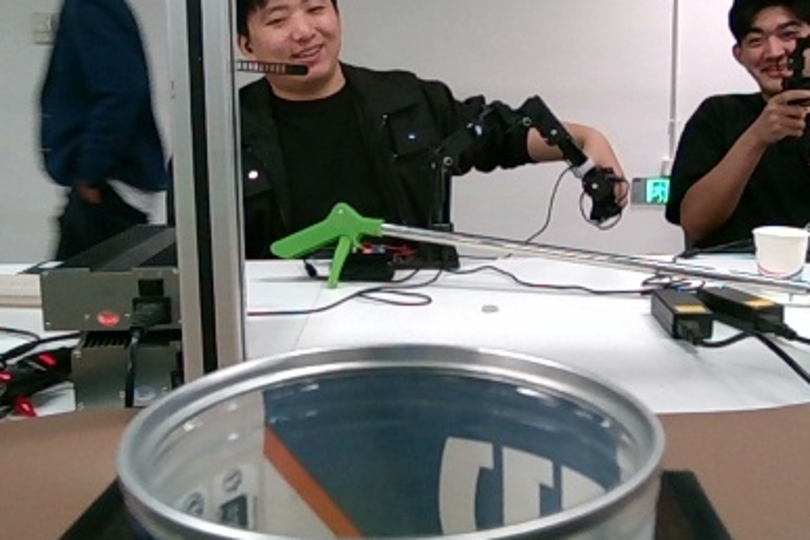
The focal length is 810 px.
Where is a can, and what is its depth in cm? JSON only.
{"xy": [371, 522], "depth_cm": 14.5}
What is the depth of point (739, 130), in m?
1.691
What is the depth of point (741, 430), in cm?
61.9
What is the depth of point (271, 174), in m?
1.448
